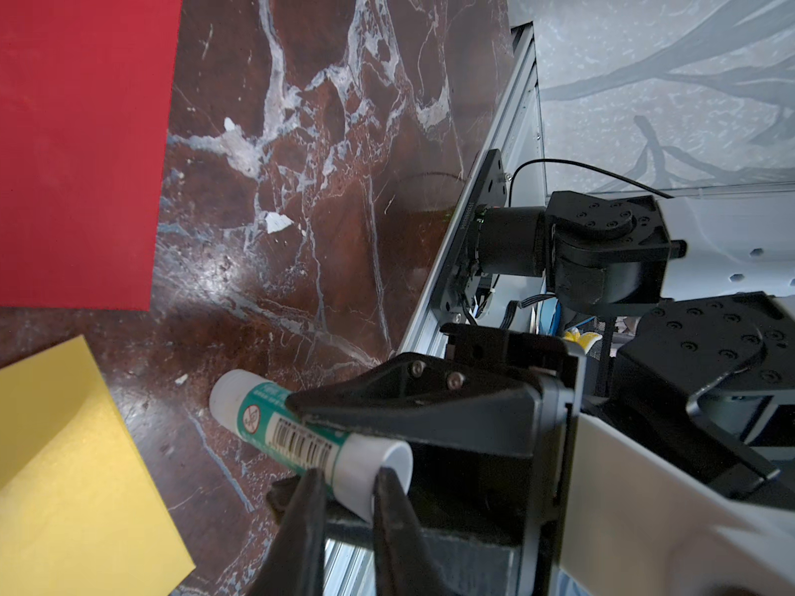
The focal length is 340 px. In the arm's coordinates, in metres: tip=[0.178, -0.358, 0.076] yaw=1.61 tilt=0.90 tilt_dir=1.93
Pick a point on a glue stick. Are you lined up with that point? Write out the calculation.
Glue stick: pixel (252, 416)
Where the gripper would land if it went straight down: (274, 437)
Offset right in the picture ≈ 0.002 m
Offset up in the picture ≈ 0.001 m
Picture right, in the arm's axes = (cos(yaw), sin(yaw)) = (cos(1.61), sin(1.61)) = (-0.039, 0.999)
Picture up, in the arm's axes = (-sin(yaw), cos(yaw)) = (-0.999, -0.039)
Move = offset right · picture right + offset up · picture up = 0.002 · (-0.039, 0.999) + 0.001 · (-0.999, -0.039) = (-0.001, 0.002) m
Goal = tip + move = (0.178, -0.358) + (-0.001, 0.002) = (0.177, -0.356) m
Length of the move = √((-0.001)² + 0.002²) = 0.002 m
Lined up (within 0.02 m)? 0.002 < 0.02, so yes
